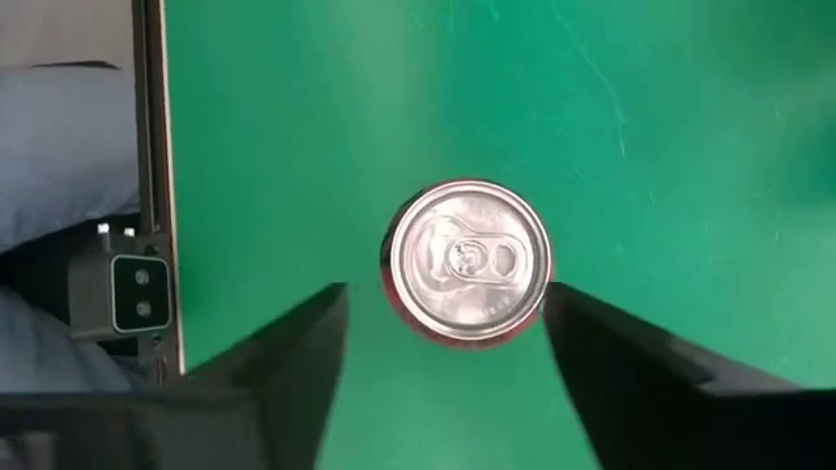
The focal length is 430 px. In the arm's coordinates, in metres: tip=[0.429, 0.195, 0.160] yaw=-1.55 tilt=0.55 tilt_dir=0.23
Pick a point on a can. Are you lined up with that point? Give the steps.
Can: pixel (465, 252)
Going straight down, the gripper lands at: (458, 304)
Error right in the image ≈ 0.002 m
Error up in the image ≈ 0.016 m
Image right, in the arm's axes = (cos(yaw), sin(yaw)) = (cos(-1.55), sin(-1.55)) = (0.021, -1.000)
Image up, in the arm's axes = (-sin(yaw), cos(yaw)) = (1.000, 0.021)
Move = error right * image right + error up * image up = 0.002 * (0.021, -1.000) + 0.016 * (1.000, 0.021) = (0.016, -0.002) m
New position = tip + move = (0.429, 0.195) + (0.016, -0.002) = (0.445, 0.193) m
Distance to move = sqrt(0.016^2 + (-0.002)^2) = 0.016 m
Lined up (within 0.02 m)? 0.016 < 0.02, so yes
